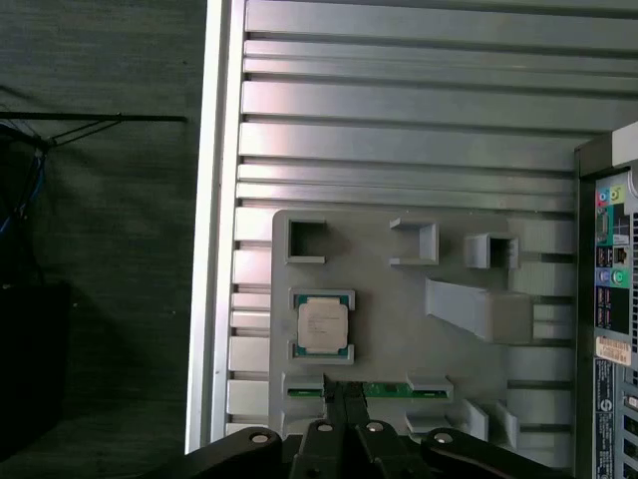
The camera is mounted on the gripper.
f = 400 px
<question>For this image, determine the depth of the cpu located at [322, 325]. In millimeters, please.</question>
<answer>Roughly 343 mm.</answer>
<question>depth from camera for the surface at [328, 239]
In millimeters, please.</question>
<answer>Roughly 362 mm.</answer>
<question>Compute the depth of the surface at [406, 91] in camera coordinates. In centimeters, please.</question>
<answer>Close to 37 cm.</answer>
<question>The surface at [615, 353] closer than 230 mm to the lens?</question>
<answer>Nope</answer>
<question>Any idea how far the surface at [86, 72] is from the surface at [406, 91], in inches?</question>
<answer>It's about 49 in.</answer>
